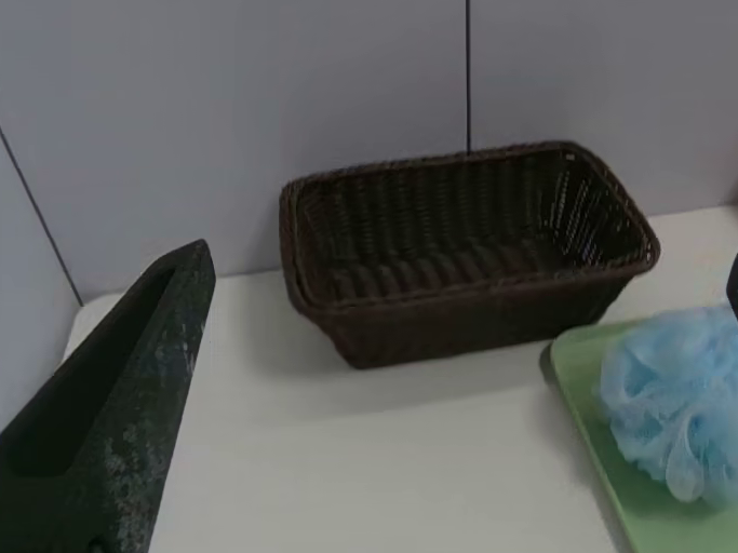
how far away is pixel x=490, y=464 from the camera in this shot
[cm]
51.1 centimetres.
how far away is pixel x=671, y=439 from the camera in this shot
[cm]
42.1 centimetres.
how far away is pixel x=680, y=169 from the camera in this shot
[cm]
70.4 centimetres.
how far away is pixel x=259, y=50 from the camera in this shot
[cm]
58.3 centimetres.
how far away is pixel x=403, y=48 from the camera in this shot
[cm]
59.5 centimetres.
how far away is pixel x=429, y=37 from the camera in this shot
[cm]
59.1 centimetres.
